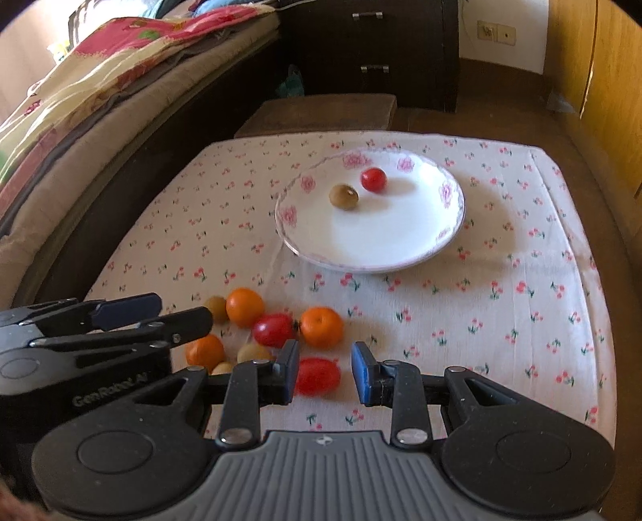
In this picture, how far from the camera is the spot at 391,104? Answer: 45.9 centimetres
Depth-wise, the spot at 148,176 or the spot at 413,89: which comes first? Answer: The spot at 148,176
What's the depth of the spot at 144,303 in this frame? Answer: 17.9 centimetres
How far into the scene is the spot at 491,397, counting from the camera? Answer: 7.1 centimetres
Give the 3D distance separating the spot at 413,89 and the spot at 255,209. Answer: 82.9 centimetres
